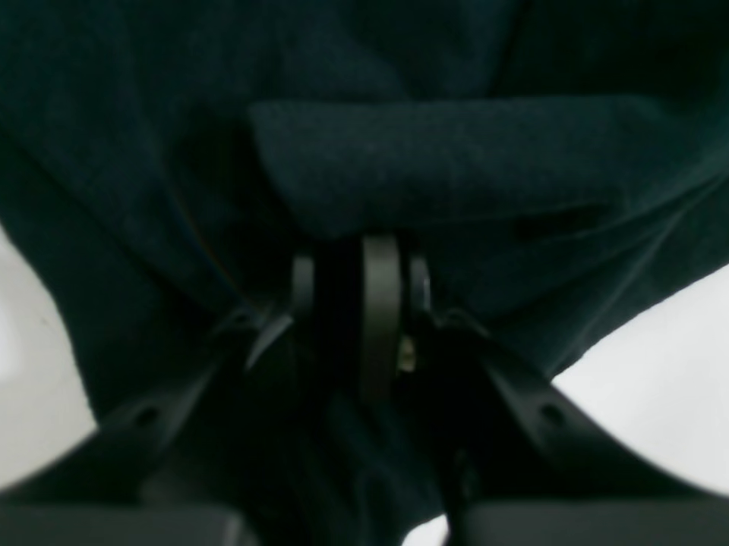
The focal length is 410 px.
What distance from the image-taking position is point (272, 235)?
10.8 centimetres

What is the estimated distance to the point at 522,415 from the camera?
64 mm

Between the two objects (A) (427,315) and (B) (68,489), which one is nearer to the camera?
(B) (68,489)

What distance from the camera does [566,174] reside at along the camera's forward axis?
10.0 cm

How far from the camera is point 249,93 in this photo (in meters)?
0.102

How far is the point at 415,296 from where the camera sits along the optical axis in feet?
0.308

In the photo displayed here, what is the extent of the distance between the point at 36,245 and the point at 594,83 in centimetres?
15.2

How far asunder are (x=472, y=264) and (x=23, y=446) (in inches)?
5.37

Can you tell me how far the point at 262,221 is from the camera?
107 millimetres

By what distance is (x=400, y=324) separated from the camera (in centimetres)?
9.5

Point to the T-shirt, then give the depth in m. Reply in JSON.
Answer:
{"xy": [437, 160], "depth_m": 0.095}

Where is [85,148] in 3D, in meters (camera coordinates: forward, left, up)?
(0.093, 0.064, 0.029)

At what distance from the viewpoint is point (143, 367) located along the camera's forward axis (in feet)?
0.337

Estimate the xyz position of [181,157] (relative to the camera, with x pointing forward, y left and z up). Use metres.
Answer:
(0.101, 0.045, 0.029)

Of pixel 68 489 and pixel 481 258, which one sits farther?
pixel 481 258
